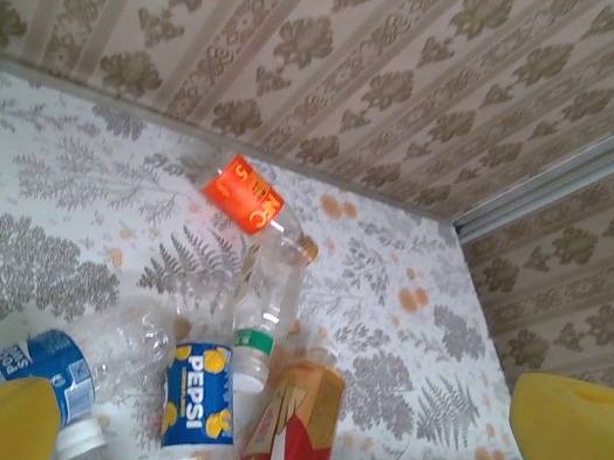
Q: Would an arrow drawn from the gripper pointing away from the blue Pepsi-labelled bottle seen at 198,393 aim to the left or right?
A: right
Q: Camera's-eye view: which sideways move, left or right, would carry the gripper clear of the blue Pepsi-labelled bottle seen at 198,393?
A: right
